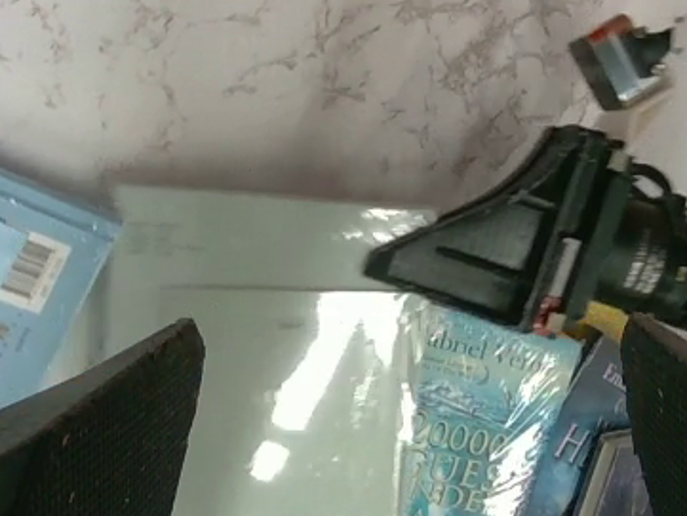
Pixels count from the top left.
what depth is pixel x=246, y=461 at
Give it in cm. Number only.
36.5
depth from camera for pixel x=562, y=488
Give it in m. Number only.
0.478
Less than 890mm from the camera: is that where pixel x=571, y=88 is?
yes
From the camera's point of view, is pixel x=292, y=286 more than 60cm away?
no
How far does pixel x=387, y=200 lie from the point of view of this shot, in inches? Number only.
16.5
